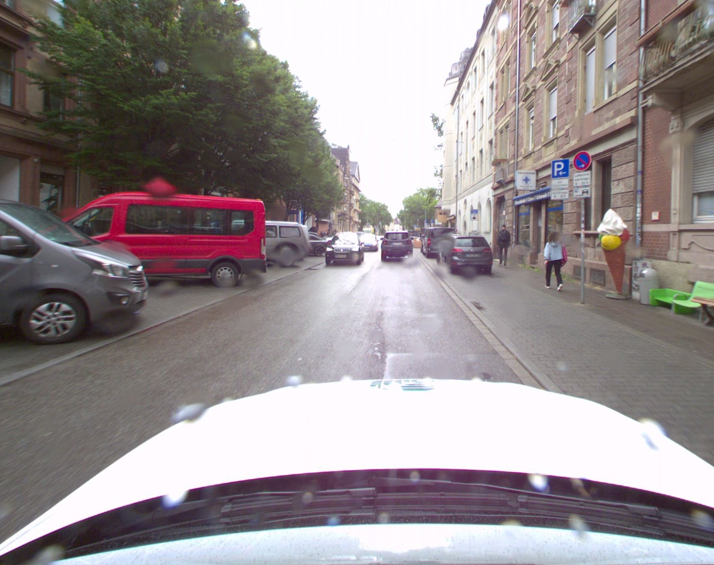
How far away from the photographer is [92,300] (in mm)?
5967

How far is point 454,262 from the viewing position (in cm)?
1398

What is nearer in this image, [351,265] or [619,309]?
[619,309]

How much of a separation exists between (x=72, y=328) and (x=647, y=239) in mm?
11068

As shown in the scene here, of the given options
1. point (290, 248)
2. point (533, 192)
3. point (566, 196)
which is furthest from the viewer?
point (290, 248)

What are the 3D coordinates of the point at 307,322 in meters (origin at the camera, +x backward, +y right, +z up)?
(-6.88, -0.79, -0.64)

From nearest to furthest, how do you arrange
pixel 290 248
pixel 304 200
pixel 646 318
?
pixel 646 318 → pixel 290 248 → pixel 304 200

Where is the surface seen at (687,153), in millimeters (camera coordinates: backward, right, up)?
(-6974, 6699, 2526)

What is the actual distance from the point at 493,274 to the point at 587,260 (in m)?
3.59

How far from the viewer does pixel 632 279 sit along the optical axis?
27.4 feet

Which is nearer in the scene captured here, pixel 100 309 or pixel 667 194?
pixel 100 309

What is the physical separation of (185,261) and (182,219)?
1.09 meters

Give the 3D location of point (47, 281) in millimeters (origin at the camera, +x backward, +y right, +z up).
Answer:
(-5718, -4083, 58)

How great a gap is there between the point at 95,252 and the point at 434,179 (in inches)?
2238

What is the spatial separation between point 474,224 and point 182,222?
73.6 feet

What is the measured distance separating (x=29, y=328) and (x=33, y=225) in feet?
4.53

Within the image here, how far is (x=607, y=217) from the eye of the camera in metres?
8.28

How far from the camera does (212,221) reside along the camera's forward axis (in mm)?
11020

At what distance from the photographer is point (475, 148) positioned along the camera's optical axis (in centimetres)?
2819

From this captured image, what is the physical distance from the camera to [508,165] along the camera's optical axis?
18669 millimetres

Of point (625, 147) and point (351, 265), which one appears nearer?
point (625, 147)

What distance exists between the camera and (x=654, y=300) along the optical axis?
24.8 feet

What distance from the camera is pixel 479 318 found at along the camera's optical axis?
703cm
